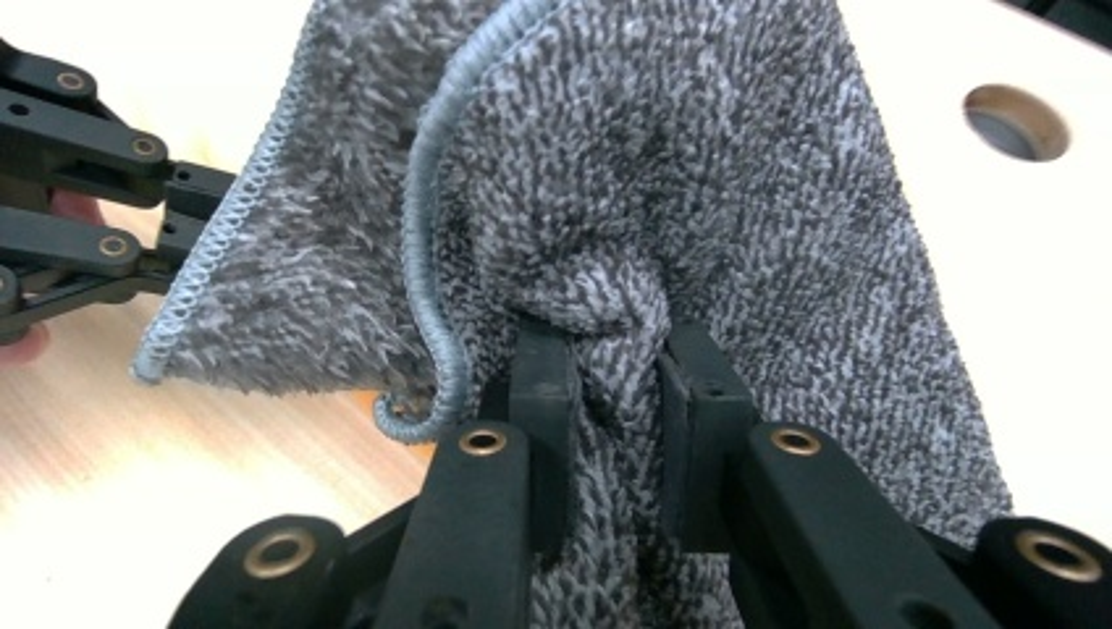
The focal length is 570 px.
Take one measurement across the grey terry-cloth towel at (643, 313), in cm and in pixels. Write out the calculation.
Actual span ≈ 14.3 cm
Edge pixels: (161, 313), (940, 313)
Span in the image = 940 - 161 = 779 px
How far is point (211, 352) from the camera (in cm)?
9.6
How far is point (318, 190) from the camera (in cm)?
10.1
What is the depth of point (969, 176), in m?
0.26
